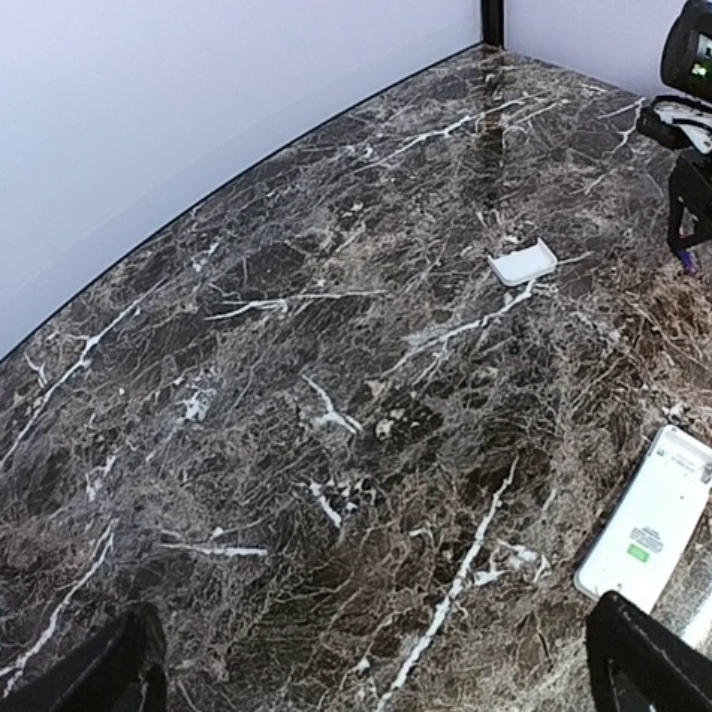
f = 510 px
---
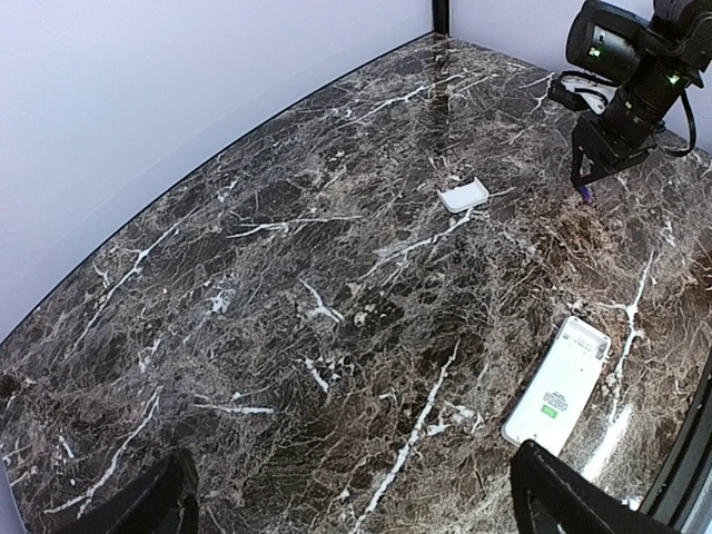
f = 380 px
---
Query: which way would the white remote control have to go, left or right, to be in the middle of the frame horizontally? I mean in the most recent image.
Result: left
